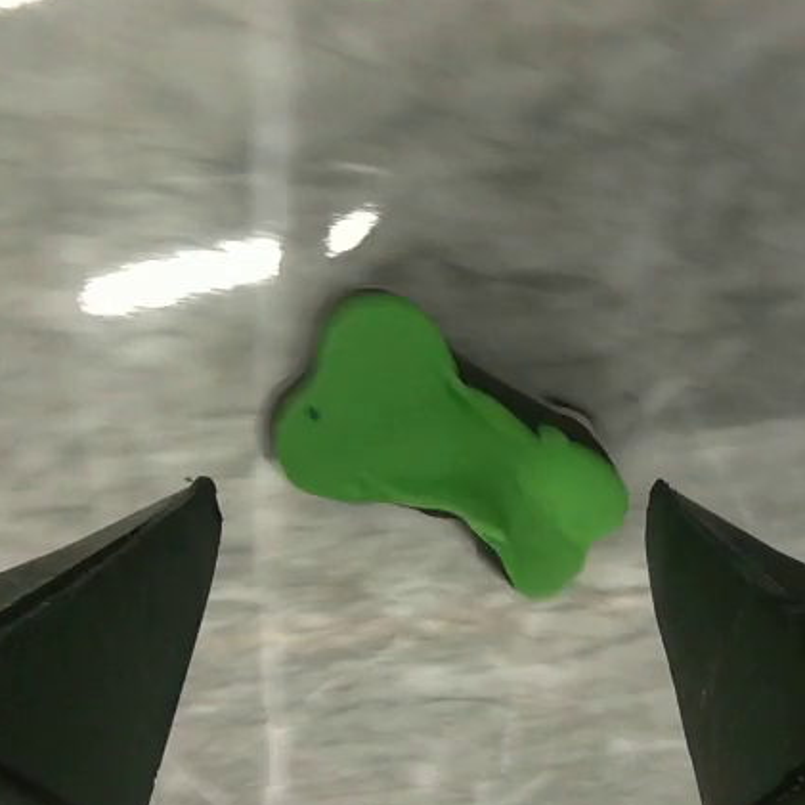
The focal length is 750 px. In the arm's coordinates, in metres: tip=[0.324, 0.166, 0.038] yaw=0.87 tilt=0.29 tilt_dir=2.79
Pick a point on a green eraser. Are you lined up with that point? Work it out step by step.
Green eraser: at (383, 423)
Spot straight below the gripper: (429, 499)
Offset right in the picture ≈ -0.008 m
Offset up in the picture ≈ 0.017 m
Picture right, in the arm's axes = (cos(yaw), sin(yaw)) = (cos(0.87), sin(0.87)) = (0.645, 0.764)
Picture up, in the arm's axes = (-sin(yaw), cos(yaw)) = (-0.764, 0.645)
Move = offset right × picture right + offset up × picture up = -0.008 × (0.645, 0.764) + 0.017 × (-0.764, 0.645) = (-0.018, 0.005) m
Goal = tip + move = (0.324, 0.166) + (-0.018, 0.005) = (0.306, 0.171) m
Length of the move = √((-0.018)² + 0.005²) = 0.019 m
Lined up (within 0.02 m)? 0.019 < 0.02, so yes
